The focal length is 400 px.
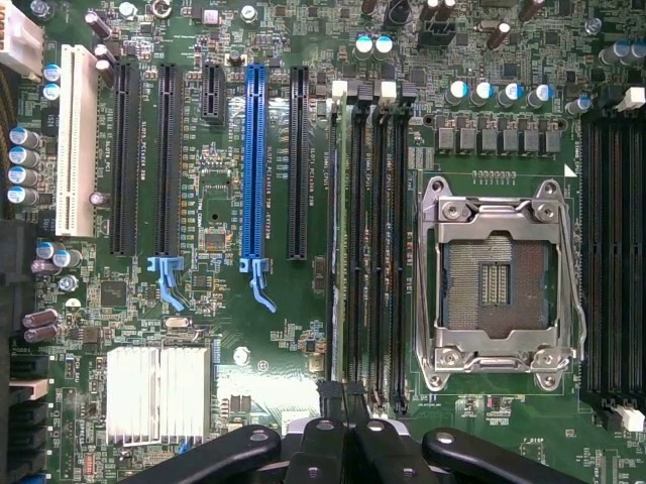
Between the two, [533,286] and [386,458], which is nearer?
[386,458]

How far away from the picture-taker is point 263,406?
190 millimetres

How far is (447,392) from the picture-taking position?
192mm

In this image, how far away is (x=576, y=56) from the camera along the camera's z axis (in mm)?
198

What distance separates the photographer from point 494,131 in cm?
18.9

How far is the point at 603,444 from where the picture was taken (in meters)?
0.194

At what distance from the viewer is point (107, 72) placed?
18.2cm

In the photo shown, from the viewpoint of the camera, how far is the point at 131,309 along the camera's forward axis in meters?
0.189

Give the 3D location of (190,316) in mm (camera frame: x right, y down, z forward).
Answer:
(-63, 33, 190)

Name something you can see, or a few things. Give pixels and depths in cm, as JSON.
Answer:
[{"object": "ram", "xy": [342, 242], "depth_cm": 18.2}, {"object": "processor socket", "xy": [501, 282], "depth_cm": 19.2}]

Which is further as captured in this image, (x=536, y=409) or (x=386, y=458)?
(x=536, y=409)

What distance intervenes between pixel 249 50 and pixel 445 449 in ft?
0.615

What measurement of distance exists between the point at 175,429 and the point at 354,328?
0.310 feet

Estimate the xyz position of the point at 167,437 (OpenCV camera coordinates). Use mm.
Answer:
(-72, 88, 182)

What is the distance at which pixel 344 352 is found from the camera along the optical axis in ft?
0.614

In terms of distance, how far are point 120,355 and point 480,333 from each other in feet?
0.552

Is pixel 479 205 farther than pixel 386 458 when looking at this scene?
Yes
